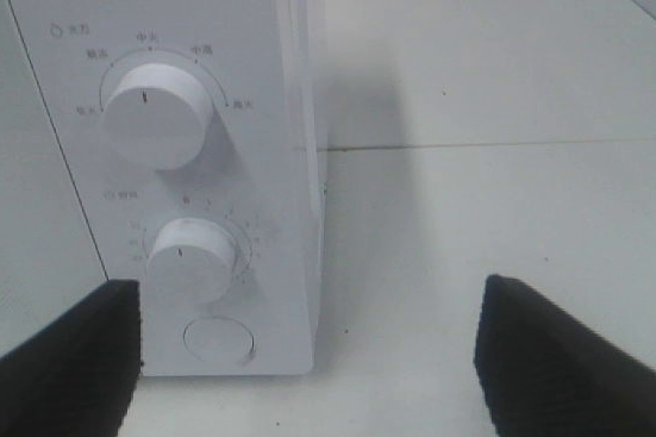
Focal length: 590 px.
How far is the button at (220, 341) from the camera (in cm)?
29.9
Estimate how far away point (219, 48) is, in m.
0.214
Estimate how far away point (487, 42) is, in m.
0.705
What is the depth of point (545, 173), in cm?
48.3
